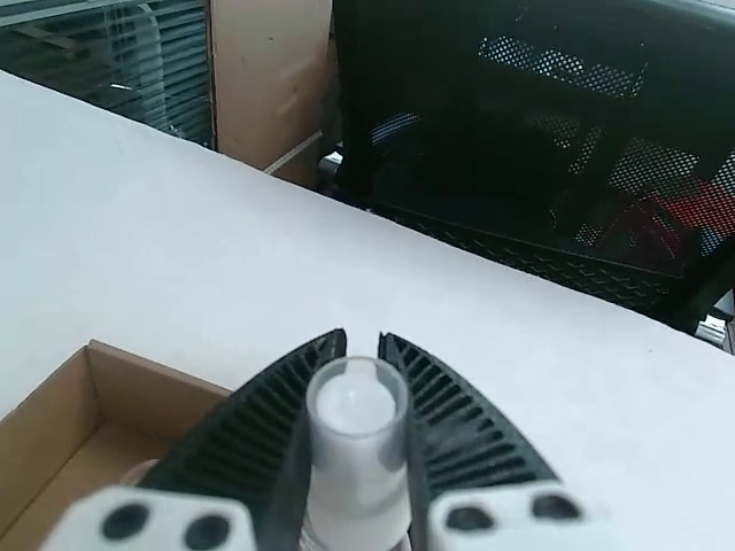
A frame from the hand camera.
I'd like the distance from the camera to the point at (209, 373). Measure in mm. Answer: 298 mm
The box seen at (69, 396): more than 100 mm from the lens or not? True or false? Answer: True
How far is the point at (209, 373) from the point at (18, 504)? Measure in mm. Answer: 107 mm
Judging from the image, how far is the box seen at (69, 396) from the point at (453, 448)? Measure in mm. Answer: 199 mm
So how far away from us is the point at (129, 179) in this picture? Measure in mm. Answer: 429 mm
How much extra depth does the point at (666, 378) have over the point at (53, 387)? Measure in mm. Answer: 148 mm
What's the extra depth of the point at (717, 392) beyond the point at (453, 448)? Measure in mm. Answer: 268 mm
